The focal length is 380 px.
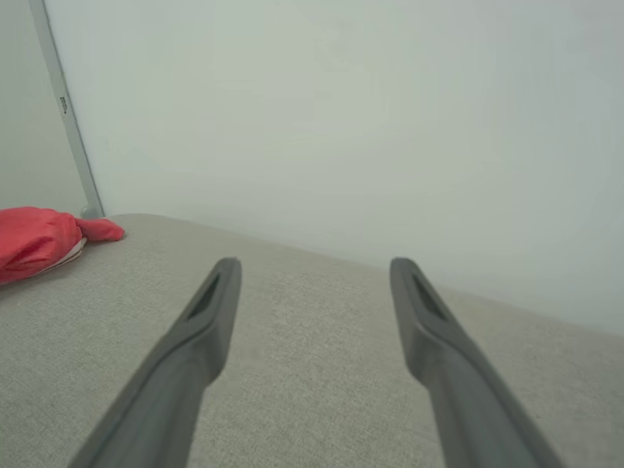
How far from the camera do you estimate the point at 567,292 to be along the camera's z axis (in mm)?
507

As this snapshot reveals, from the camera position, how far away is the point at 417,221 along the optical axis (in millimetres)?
579

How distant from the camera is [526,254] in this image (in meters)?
0.52

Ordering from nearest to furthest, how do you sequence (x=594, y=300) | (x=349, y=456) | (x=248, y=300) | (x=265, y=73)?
(x=349, y=456), (x=248, y=300), (x=594, y=300), (x=265, y=73)

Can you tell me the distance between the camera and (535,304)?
53.4 cm

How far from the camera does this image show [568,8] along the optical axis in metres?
0.40

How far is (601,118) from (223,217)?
25.11 inches

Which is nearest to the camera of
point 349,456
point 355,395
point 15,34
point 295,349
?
point 349,456

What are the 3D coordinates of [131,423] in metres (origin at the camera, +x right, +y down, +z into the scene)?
(-0.030, 0.032, 0.061)

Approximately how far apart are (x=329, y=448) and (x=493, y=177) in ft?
1.34

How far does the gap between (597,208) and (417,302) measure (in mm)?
496

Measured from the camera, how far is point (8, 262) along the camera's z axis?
41.3 centimetres

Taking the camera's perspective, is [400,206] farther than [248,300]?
Yes

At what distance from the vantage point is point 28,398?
11.33 inches

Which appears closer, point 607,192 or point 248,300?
point 248,300

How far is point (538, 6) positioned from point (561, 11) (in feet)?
0.08

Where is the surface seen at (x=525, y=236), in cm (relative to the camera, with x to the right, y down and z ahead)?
(29.1, 0.3, 51.0)

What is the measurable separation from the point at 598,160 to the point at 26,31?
41.56 inches

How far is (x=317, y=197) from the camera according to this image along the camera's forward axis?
653 mm

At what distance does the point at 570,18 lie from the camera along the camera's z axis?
1.335ft

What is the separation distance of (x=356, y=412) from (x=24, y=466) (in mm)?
231

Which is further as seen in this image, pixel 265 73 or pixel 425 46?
pixel 265 73

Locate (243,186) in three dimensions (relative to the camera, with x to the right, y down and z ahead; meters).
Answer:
(-0.130, -0.093, 0.728)
